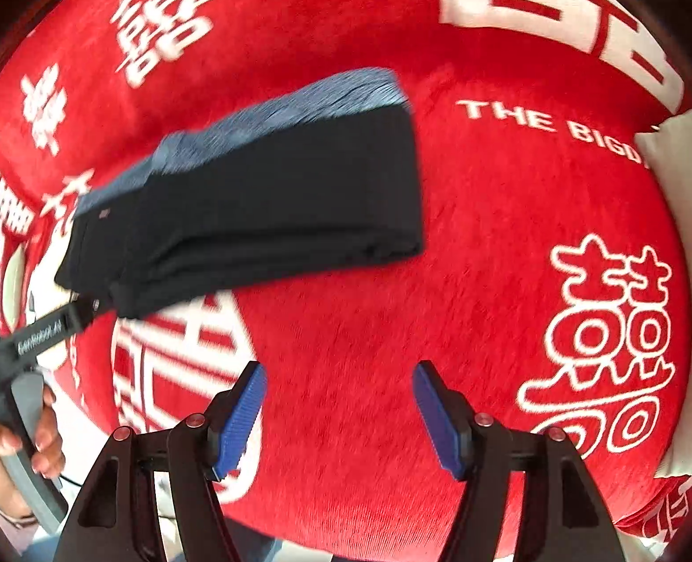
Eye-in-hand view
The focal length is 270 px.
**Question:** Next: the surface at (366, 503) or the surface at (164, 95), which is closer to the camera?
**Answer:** The surface at (366, 503).

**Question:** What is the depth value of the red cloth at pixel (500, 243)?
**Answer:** 16.3 centimeters.

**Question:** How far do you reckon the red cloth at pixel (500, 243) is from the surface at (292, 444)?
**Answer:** 20.4 centimeters.

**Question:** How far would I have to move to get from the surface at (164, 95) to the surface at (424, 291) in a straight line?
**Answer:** 37.1 centimeters.

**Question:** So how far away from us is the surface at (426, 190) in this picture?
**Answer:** 18.5 centimeters.

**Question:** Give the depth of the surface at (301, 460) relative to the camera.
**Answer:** 16.6 centimeters.

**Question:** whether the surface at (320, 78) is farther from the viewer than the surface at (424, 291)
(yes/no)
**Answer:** Yes.

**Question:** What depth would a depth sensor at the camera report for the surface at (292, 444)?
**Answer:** 17.0 centimeters.

